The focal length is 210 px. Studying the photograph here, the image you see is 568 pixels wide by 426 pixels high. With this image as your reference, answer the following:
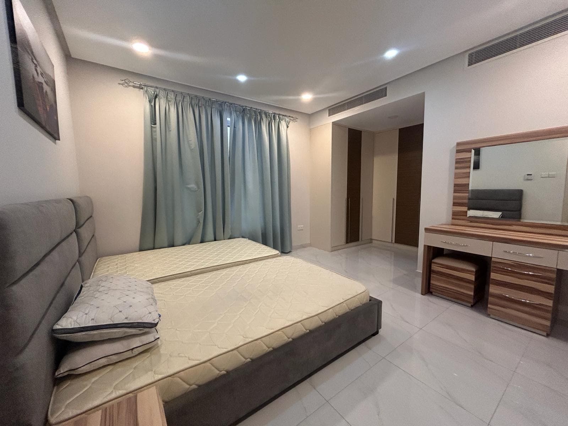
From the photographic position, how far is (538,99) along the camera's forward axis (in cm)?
194

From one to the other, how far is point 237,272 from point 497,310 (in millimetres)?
2318

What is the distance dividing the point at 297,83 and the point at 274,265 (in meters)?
2.34

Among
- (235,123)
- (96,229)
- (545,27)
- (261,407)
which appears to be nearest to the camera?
(261,407)

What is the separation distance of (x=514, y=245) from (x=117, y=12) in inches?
145

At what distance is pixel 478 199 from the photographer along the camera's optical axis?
2316 mm

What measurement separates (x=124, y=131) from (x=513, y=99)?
4.14 metres

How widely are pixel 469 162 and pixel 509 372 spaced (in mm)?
1929

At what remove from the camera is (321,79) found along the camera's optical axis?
108 inches

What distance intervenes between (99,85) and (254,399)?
10.9ft

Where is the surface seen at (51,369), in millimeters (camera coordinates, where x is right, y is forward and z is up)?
(-885, 818, -597)

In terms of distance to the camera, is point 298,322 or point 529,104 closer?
point 298,322

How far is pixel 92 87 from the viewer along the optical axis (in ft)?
7.81

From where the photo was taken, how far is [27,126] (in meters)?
1.11

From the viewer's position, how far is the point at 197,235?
2.98 m

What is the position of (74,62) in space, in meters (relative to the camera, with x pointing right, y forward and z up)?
(-2.23, 2.29, 1.60)

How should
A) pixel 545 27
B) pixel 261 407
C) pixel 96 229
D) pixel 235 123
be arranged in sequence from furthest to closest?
pixel 235 123
pixel 96 229
pixel 545 27
pixel 261 407

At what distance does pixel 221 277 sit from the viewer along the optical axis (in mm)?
1870

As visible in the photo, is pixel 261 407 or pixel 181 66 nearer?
pixel 261 407

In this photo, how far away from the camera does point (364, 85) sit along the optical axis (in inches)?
115

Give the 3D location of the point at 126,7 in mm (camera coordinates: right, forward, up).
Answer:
(-1192, 1623, 1551)

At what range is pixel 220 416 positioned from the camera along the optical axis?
101 cm

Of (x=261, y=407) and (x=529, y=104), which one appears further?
(x=529, y=104)
